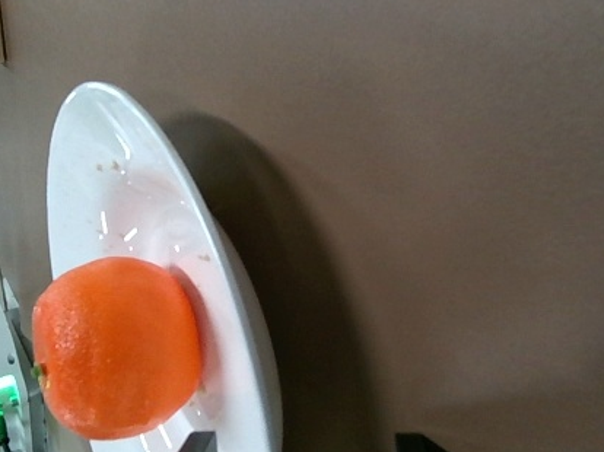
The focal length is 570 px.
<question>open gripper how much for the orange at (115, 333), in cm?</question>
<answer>It's about 6.2 cm across.</answer>
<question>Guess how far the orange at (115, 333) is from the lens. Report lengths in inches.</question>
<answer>It's 8.2 in away.</answer>
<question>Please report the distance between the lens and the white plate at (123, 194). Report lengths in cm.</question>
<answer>I'd estimate 24.9 cm.</answer>
